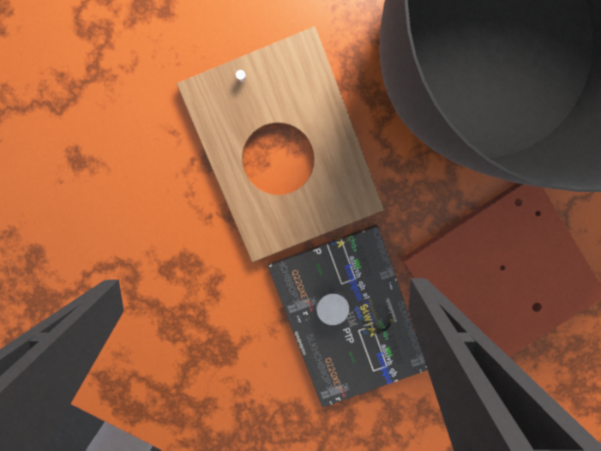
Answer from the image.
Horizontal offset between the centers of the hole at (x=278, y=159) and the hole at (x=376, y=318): 137 mm
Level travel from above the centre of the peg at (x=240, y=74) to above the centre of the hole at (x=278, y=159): 60 mm
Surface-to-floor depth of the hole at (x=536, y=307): 7 mm
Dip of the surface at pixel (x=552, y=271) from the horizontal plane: 0 degrees
